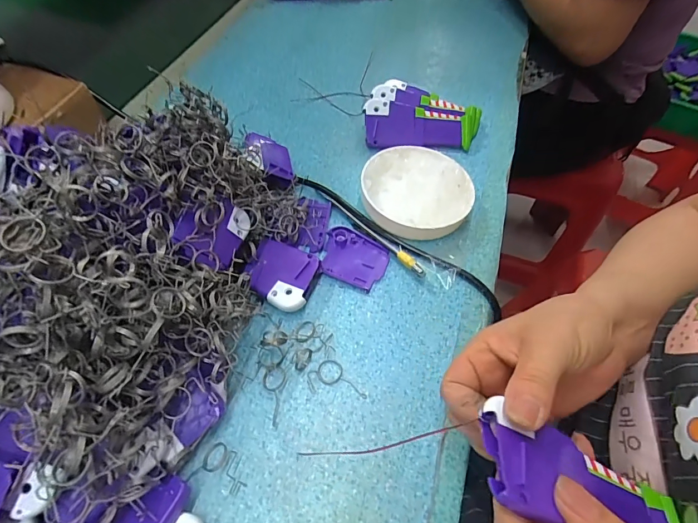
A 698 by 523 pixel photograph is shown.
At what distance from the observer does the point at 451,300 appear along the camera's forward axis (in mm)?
334

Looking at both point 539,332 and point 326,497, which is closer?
point 539,332

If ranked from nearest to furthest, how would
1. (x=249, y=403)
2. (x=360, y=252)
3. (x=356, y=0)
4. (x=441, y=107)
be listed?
(x=249, y=403)
(x=360, y=252)
(x=441, y=107)
(x=356, y=0)

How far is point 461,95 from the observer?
19.90 inches

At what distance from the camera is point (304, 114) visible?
1.497 ft

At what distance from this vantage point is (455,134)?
439 mm

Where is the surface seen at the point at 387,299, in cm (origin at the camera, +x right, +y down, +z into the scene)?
(3.3, 3.2, 33.2)

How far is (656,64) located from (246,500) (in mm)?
830

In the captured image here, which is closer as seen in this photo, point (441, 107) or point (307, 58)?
point (441, 107)

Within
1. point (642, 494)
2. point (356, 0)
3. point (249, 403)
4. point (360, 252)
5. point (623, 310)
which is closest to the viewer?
point (642, 494)

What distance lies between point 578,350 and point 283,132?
1.165 ft

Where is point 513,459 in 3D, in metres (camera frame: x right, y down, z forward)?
(0.077, 0.093, 0.183)

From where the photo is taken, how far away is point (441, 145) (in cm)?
43.9

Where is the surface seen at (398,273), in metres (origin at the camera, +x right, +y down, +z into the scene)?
(0.044, 0.011, 0.344)

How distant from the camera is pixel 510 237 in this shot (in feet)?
4.30

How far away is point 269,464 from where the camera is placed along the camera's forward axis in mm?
259

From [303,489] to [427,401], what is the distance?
0.344 ft

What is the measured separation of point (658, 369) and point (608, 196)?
0.72 m

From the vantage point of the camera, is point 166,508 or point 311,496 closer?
point 166,508

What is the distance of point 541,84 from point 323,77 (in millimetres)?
414

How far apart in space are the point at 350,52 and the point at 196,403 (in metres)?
0.50

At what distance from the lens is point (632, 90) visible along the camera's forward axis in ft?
2.19

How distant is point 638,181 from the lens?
1.50 meters
